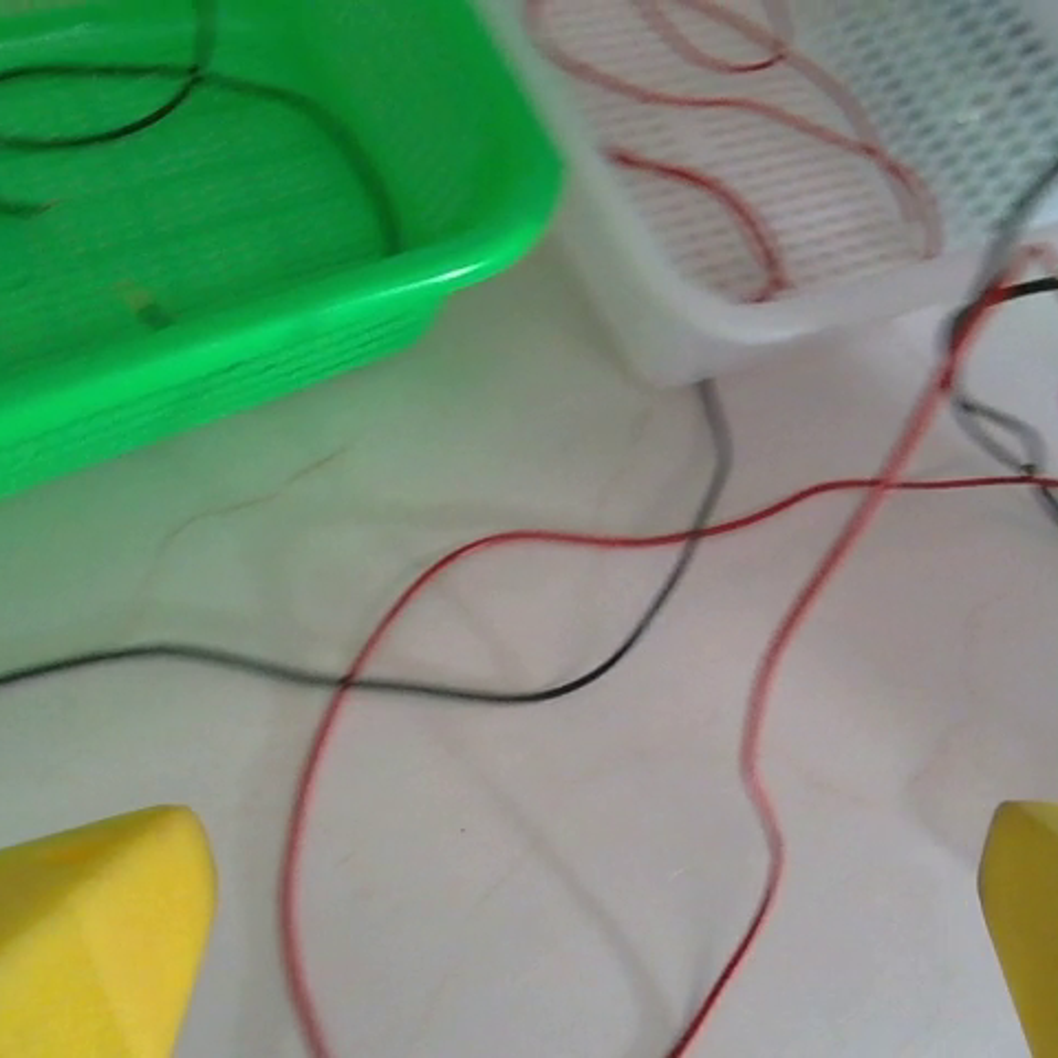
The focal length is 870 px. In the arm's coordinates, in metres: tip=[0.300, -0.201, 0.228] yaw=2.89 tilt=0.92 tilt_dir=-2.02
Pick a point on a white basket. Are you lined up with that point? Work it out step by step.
White basket: pixel (968, 87)
Spot straight below the gripper: (435, 911)
Offset right in the image ~ 0.225 m
Offset up in the image ~ 0.360 m
Image right, in the arm's axes = (cos(yaw), sin(yaw)) = (cos(2.89), sin(2.89)) = (-0.969, 0.249)
Image up, in the arm's axes = (-sin(yaw), cos(yaw)) = (-0.249, -0.969)
Move = offset right * image right + offset up * image up = 0.225 * (-0.969, 0.249) + 0.360 * (-0.249, -0.969) = (-0.308, -0.293) m
New position = tip + move = (0.300, -0.201) + (-0.308, -0.293) = (-0.008, -0.494) m
Distance to move = sqrt((-0.308)**2 + (-0.293)**2) = 0.425 m
Lined up (within 0.02 m)? 0.425 >= 0.02, so no
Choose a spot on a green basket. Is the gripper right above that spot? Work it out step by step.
Green basket: pixel (82, 303)
Spot straight below the gripper: (435, 911)
Offset right in the image ~ -0.148 m
Offset up in the image ~ 0.212 m
Image right, in the arm's axes = (cos(yaw), sin(yaw)) = (cos(2.89), sin(2.89)) = (-0.969, 0.249)
Image up, in the arm's axes = (-sin(yaw), cos(yaw)) = (-0.249, -0.969)
Move = offset right * image right + offset up * image up = -0.148 * (-0.969, 0.249) + 0.212 * (-0.249, -0.969) = (0.091, -0.242) m
New position = tip + move = (0.300, -0.201) + (0.091, -0.242) = (0.391, -0.443) m
Distance to move = sqrt(0.091**2 + (-0.242)**2) = 0.259 m
Lined up (within 0.02 m)? 0.259 >= 0.02, so no
